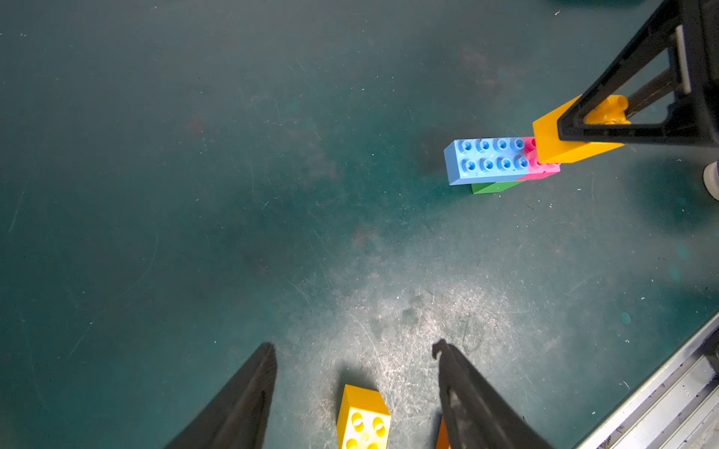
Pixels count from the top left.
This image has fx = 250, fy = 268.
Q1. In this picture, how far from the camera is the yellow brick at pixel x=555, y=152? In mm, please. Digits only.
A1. 177

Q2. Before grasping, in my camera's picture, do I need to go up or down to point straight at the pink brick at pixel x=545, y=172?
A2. up

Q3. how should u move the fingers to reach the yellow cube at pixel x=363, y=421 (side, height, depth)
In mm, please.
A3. 5 to the right, then 111 down, then 35 forward

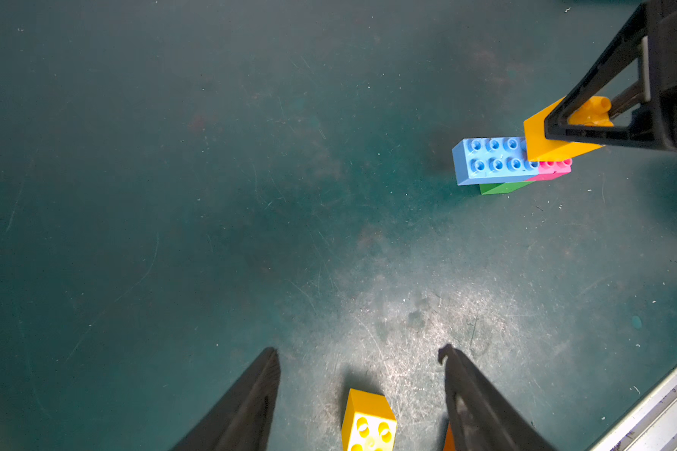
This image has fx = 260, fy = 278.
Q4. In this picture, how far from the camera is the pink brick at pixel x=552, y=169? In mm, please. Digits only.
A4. 210

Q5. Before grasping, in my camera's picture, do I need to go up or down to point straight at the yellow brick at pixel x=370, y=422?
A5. down

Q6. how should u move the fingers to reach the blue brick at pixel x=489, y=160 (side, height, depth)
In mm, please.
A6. 103 to the right, then 38 up, then 140 forward

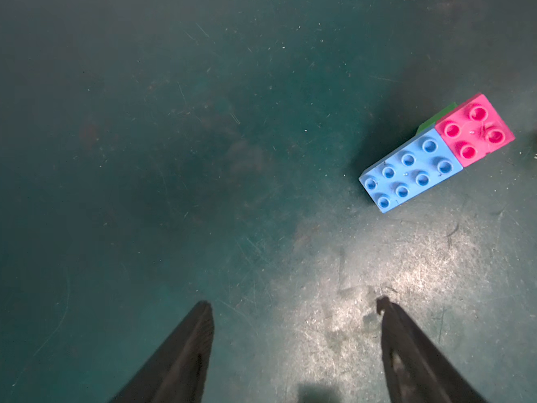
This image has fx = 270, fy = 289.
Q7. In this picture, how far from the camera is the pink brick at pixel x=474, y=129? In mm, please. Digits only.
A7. 160

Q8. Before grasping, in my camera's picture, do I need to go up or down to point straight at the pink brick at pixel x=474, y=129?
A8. up

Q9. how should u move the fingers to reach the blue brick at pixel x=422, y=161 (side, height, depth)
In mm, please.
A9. 80 to the right, then 13 up, then 93 forward

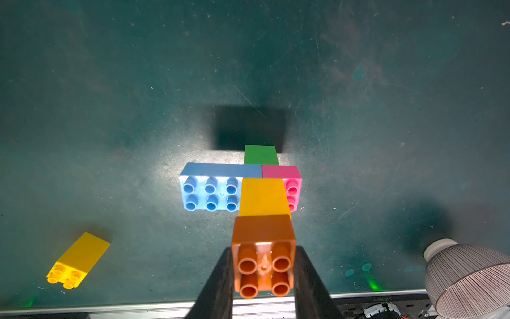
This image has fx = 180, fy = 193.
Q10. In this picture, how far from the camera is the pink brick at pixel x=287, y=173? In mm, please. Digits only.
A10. 140

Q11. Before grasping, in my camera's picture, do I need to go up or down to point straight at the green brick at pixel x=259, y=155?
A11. up

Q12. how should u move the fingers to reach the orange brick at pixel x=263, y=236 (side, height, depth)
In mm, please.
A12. 2 to the right, then 16 up, then 0 back

